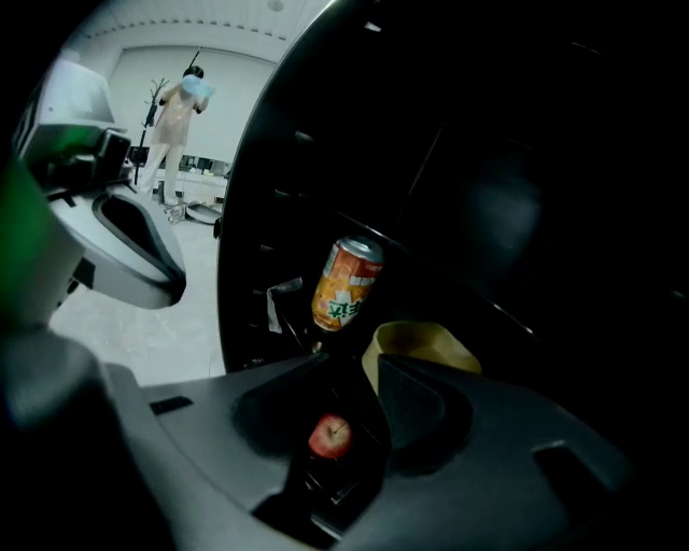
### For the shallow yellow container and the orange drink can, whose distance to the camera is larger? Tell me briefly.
I'd go with the shallow yellow container.

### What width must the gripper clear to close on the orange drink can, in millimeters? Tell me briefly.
About 58 mm across.

